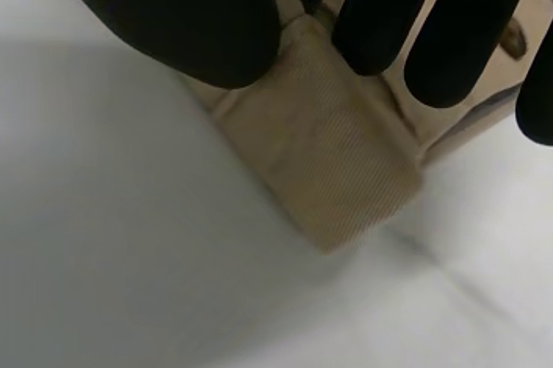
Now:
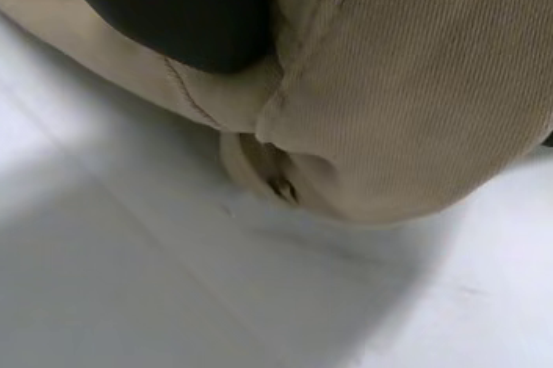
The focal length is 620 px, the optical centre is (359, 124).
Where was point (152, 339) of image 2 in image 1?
[267, 286]
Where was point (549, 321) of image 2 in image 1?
out of view
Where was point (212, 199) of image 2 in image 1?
hidden
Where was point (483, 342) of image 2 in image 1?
out of view
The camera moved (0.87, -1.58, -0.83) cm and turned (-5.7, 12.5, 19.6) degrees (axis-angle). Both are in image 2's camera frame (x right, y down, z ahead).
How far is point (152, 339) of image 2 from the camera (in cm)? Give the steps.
In image 1: (267, 286)
Lens distortion: small
With the camera's turn undone = (267, 286) rotated by (5.7, -12.5, -19.6) degrees = (181, 274)
Disparity in y = 274 - 339 = -65 px
Pixels from centre = 274 - 124 = 150 px
Depth = (focal length * move down - pixels from centre * move ahead) / disparity = (620 * (-1.58) - 150 * (-0.83)) / (-65) = (-979.6 - (-124.5)) / (-65) = -855.1 / (-65) = 13.2 cm
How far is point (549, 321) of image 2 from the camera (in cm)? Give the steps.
In image 1: out of view, so can't triangulate
Estimated depth ~ 20.3 cm
